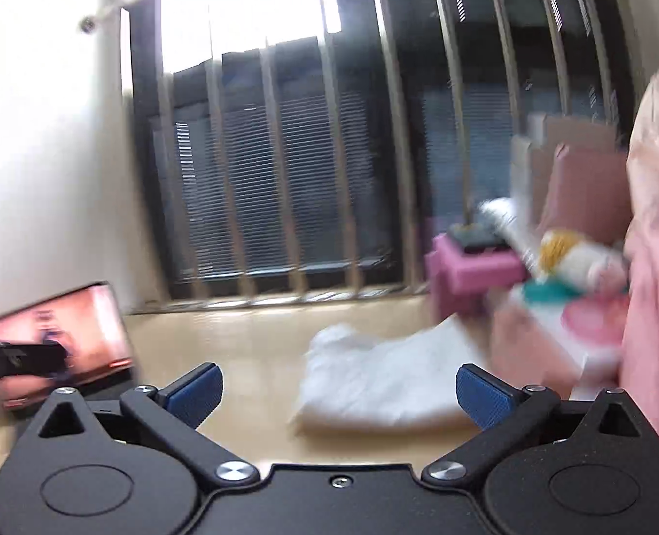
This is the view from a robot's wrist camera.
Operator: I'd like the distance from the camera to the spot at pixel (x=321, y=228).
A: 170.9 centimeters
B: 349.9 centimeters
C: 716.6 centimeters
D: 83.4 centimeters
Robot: D
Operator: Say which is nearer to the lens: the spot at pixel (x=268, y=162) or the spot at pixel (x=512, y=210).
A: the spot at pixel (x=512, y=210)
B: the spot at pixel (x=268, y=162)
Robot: A
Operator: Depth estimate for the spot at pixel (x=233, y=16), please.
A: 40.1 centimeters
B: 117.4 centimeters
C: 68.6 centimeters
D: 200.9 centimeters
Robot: C
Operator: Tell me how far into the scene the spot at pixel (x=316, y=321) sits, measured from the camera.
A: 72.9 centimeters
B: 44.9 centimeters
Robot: A
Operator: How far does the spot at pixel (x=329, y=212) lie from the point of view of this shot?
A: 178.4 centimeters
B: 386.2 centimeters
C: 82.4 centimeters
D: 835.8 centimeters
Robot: C
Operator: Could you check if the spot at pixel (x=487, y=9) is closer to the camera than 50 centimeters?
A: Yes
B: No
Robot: B
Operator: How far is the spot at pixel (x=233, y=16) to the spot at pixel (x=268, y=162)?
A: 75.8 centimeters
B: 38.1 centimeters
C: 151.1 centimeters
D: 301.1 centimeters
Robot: B
